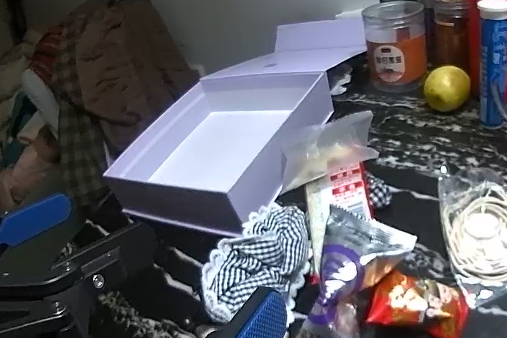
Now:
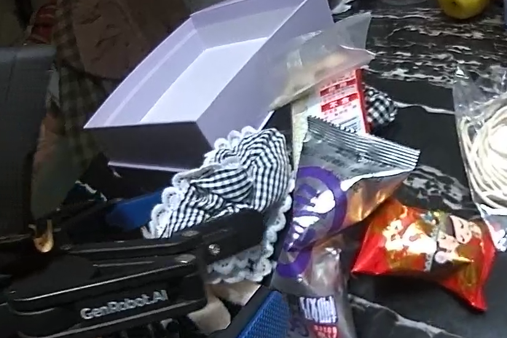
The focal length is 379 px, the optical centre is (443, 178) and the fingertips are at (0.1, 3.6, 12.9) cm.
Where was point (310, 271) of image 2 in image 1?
[337, 320]
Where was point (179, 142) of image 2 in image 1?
[207, 207]
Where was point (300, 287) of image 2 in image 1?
[330, 331]
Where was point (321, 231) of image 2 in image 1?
[346, 293]
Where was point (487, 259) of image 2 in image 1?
[462, 314]
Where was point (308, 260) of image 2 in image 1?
[335, 312]
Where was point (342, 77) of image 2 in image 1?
[348, 166]
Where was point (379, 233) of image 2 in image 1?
[386, 295]
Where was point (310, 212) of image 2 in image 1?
[337, 279]
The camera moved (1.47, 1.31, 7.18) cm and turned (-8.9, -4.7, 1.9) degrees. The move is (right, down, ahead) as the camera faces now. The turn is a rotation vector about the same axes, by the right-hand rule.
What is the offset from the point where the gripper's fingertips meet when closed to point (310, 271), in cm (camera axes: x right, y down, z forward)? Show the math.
In image 1: (337, 320)
Lens distortion: large, but it mostly cancels out here
With the camera's turn undone = (337, 320) rotated by (8.9, 4.7, -1.9) degrees = (377, 257)
Shift in x = 377 − 310 = 67 px
Pixels from centre = 377 − 443 = -66 px
Depth = (focal length × move right − pixels from centre × move ahead) ÷ shift = (379 × 1.47 − (-66) × 7.18) ÷ 67 = (557.13 − (-473.88)) ÷ 67 = 1031.01 ÷ 67 = 15.4 cm
Right of the camera ≈ -5.7 cm
Down from the camera ≈ 4.0 cm
From the fingertips = (right, down, depth) − fingertips = (-5.7, 4.0, 15.4) − (0.1, 3.6, 12.9) = (-5.8, 0.4, 2.5) cm
Between the fingers? no
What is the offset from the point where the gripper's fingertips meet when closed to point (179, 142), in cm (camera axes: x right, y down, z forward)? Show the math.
In image 1: (207, 207)
Lens distortion: too large to triangulate
Depth by eye ≈ 24.5 cm
Right of the camera ≈ -20.8 cm
Down from the camera ≈ -2.9 cm
From the fingertips = (right, down, depth) − fingertips = (-20.8, -2.9, 24.5) − (0.1, 3.6, 12.9) = (-20.9, -6.5, 11.6) cm
Between the fingers? no
